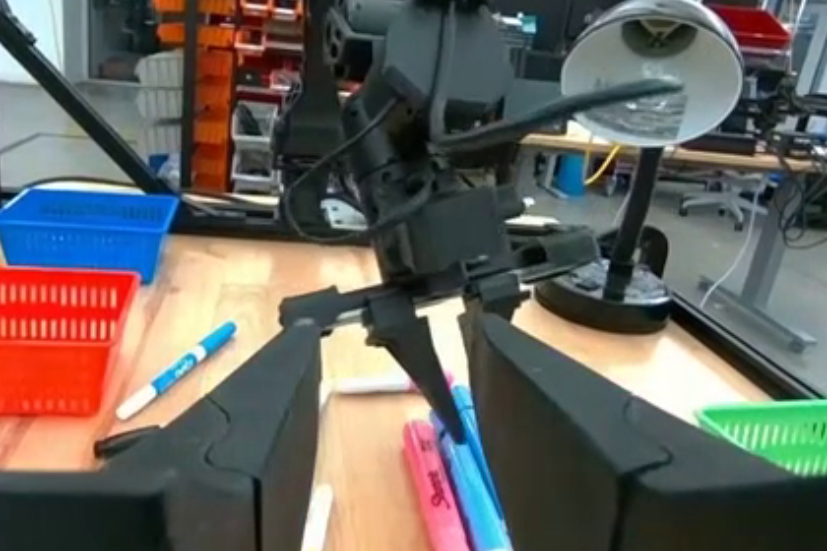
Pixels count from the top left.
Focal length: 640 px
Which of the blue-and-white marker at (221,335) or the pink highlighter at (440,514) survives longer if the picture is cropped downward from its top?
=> The pink highlighter.
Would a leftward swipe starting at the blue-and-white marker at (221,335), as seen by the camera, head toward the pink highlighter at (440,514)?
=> No.
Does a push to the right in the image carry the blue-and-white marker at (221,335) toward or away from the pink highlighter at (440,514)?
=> Toward.
